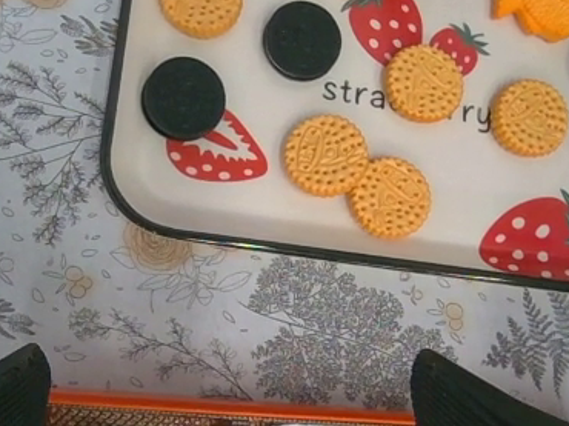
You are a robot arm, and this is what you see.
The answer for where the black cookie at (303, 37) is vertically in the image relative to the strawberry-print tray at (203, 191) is up.
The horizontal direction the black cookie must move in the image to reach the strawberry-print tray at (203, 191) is left.
